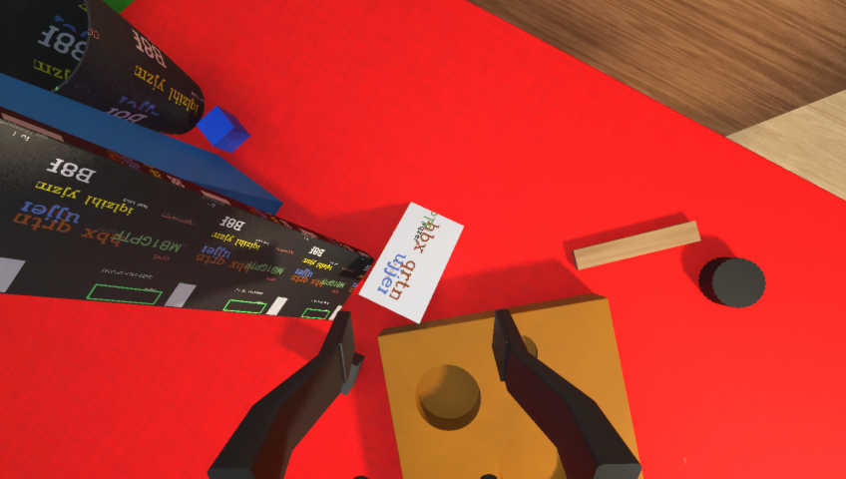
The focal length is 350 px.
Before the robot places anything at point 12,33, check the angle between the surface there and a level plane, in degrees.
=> 85°
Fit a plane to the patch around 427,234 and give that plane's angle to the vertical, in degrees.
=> 61°
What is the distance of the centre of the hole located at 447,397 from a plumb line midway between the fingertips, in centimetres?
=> 6.7 centimetres
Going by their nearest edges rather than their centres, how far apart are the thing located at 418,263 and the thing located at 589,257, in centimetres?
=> 8.1 centimetres
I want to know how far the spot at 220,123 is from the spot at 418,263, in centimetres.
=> 18.1 centimetres
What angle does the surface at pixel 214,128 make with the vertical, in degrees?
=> 90°
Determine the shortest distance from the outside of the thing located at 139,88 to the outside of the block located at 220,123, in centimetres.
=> 1.3 centimetres
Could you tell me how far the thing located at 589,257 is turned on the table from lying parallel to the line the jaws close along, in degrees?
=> 14°
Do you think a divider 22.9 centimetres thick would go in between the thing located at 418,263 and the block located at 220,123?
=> No
